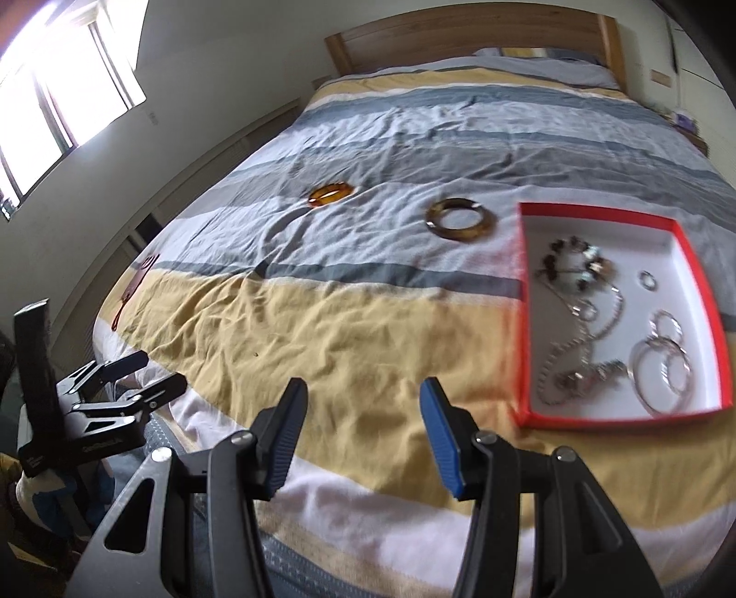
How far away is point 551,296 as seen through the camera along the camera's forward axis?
20.5 cm

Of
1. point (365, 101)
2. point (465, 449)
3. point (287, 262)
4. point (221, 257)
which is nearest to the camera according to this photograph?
point (465, 449)

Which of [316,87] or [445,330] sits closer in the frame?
[445,330]

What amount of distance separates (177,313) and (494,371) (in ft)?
1.393

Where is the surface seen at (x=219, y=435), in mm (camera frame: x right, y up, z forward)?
(-132, -115, 215)

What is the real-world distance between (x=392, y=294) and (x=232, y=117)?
5.886 feet

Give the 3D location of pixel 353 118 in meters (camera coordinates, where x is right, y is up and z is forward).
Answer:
(-0.035, 0.659, 0.817)

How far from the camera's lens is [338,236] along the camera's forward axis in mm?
348

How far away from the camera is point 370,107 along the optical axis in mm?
874

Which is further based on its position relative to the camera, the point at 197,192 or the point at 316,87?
the point at 316,87

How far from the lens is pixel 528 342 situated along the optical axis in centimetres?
15.9

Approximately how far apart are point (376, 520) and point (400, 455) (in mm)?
49

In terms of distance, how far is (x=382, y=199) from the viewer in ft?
1.239

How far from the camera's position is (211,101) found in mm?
1144

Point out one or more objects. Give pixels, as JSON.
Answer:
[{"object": "small ring", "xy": [648, 278]}, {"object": "window", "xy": [50, 106]}, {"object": "red box", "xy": [529, 322]}, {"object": "brown bangle", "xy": [460, 218]}, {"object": "beaded bracelet", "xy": [574, 264]}, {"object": "amber bangle", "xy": [330, 194]}]

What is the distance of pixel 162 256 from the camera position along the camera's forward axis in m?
0.585

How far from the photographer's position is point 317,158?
1.991 feet

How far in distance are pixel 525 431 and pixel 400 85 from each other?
1.432 metres
